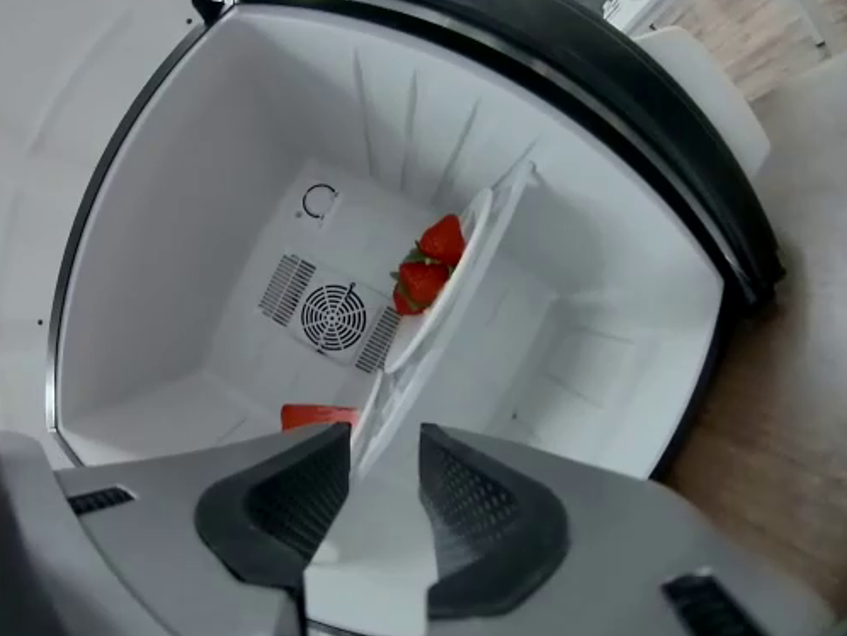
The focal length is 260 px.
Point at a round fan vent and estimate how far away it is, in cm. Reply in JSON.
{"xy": [334, 315], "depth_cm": 31.6}
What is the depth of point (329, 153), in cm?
27.8
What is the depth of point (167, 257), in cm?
19.3
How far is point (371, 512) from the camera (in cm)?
25.7
